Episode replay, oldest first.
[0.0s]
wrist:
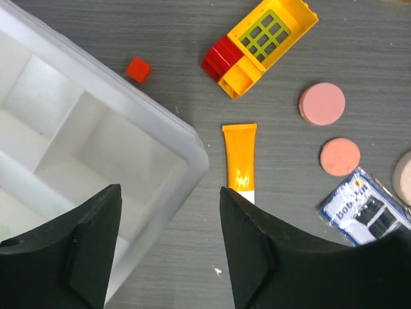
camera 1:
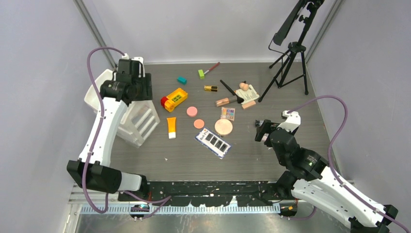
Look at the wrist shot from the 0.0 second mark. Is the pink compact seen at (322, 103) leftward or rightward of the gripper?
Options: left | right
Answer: right
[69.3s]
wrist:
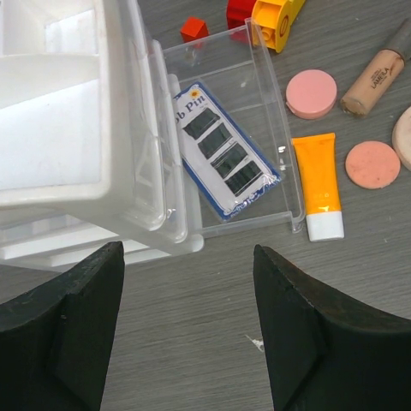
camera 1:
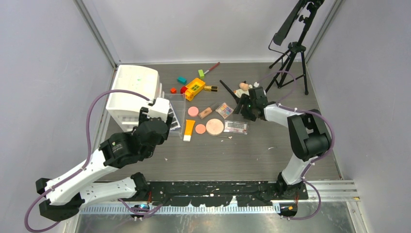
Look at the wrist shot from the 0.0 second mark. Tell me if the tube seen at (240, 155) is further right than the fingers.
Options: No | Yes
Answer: Yes
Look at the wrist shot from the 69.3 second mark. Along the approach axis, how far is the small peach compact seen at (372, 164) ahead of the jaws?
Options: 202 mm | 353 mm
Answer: 202 mm
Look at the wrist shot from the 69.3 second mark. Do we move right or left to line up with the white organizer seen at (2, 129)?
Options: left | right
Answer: left
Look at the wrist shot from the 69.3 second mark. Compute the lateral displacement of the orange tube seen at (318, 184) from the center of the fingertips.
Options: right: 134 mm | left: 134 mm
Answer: right: 134 mm
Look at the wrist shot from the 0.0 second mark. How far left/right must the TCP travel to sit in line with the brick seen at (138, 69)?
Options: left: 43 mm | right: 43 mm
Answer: left: 43 mm
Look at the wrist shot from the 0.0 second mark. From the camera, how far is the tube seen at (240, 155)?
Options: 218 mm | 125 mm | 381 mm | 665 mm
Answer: 381 mm
